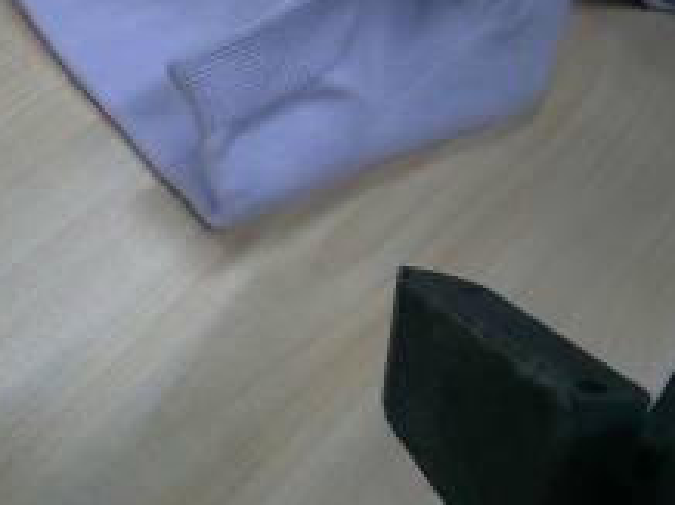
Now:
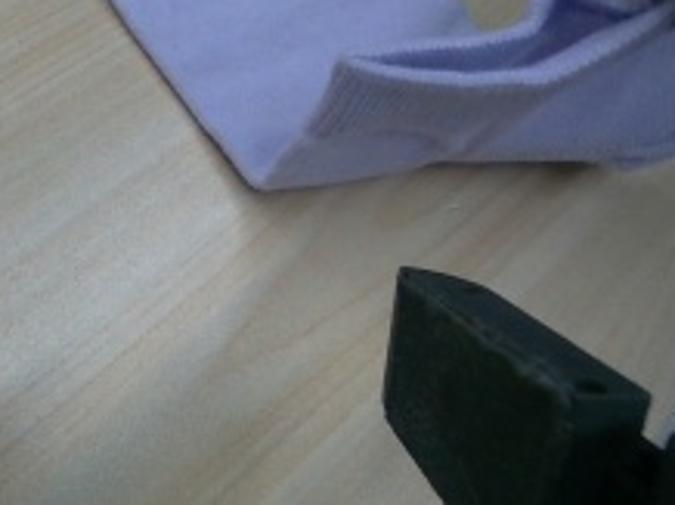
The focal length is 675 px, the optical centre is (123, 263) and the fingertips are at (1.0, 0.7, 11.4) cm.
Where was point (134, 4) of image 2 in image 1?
[73, 47]
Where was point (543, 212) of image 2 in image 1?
[493, 241]
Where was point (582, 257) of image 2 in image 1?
[538, 282]
